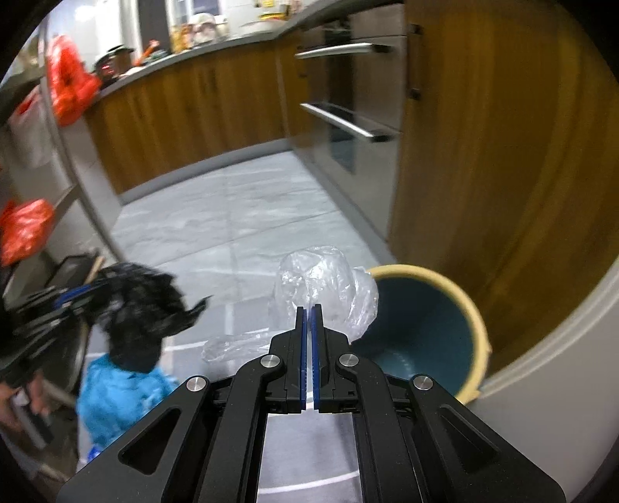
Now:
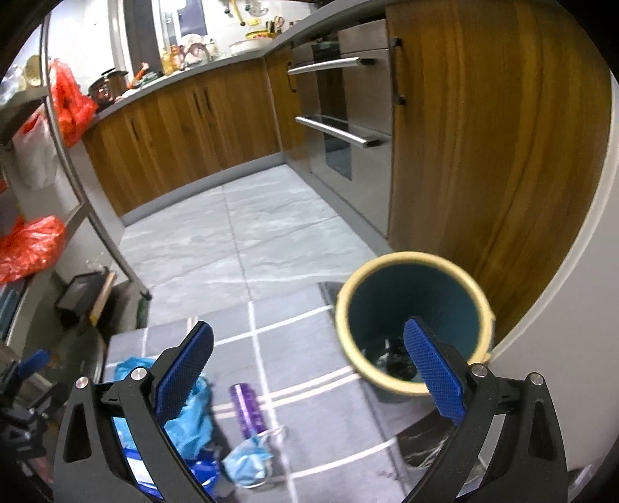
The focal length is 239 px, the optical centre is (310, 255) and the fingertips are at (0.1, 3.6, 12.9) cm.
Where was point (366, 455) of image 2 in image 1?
[332, 483]
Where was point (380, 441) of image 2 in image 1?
[347, 470]
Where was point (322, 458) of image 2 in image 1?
[287, 479]
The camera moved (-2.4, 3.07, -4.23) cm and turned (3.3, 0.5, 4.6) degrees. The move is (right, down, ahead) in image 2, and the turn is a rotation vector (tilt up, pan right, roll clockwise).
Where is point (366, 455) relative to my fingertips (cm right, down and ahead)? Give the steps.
In image 1: (332, 483)
Lens distortion: too large to triangulate
Estimated depth ~ 21.5 cm
Right of the camera ~ 7.1 cm
Down from the camera ~ 25.3 cm
From the fingertips = (right, down, depth) - fingertips = (7.1, 25.3, 21.5) - (0.1, 3.6, 12.9) = (7.0, 21.7, 8.6) cm
If I closed now, would that point be between the fingertips? no
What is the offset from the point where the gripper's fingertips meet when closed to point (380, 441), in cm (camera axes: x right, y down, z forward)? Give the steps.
In image 1: (347, 470)
Lens distortion: too large to triangulate
Estimated depth ~ 22.7 cm
Right of the camera ~ 8.9 cm
Down from the camera ~ 23.8 cm
From the fingertips = (right, down, depth) - fingertips = (8.9, 23.8, 22.7) - (0.1, 3.6, 12.9) = (8.8, 20.2, 9.8) cm
If I closed now, would that point be between the fingertips? no
